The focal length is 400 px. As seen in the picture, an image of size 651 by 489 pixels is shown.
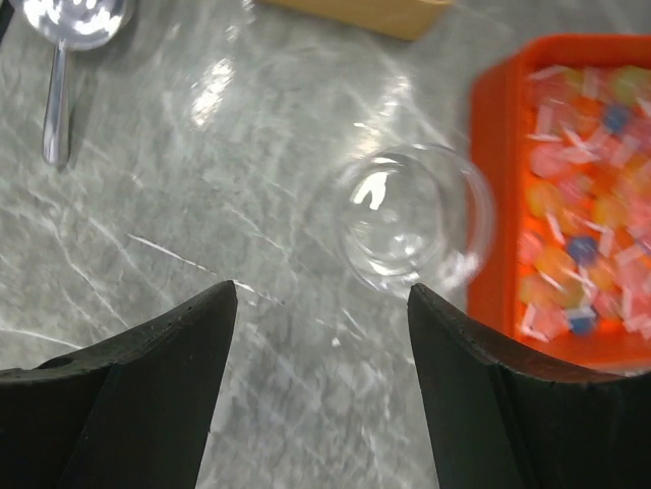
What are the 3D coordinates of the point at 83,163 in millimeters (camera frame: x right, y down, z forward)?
(-150, -48, 238)

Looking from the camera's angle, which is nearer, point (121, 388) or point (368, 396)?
point (121, 388)

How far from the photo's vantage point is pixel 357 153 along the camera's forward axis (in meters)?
0.256

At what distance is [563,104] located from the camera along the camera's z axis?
25.7 cm

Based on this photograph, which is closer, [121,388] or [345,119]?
[121,388]

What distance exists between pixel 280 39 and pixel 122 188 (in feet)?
0.435

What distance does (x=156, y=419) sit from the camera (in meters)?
0.085

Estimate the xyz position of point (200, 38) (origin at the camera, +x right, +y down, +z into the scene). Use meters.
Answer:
(-0.079, -0.122, 0.237)

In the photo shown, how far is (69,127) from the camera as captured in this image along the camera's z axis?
23.5 centimetres

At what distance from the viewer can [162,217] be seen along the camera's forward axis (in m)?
0.247

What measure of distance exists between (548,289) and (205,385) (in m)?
0.243

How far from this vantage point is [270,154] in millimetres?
250

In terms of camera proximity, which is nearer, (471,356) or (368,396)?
(471,356)

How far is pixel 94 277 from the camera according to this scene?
0.810ft

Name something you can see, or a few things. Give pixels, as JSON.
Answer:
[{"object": "clear cup", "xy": [406, 219]}]

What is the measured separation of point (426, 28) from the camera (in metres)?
0.229

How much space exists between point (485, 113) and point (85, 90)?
0.238 meters

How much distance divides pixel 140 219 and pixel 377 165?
0.499ft
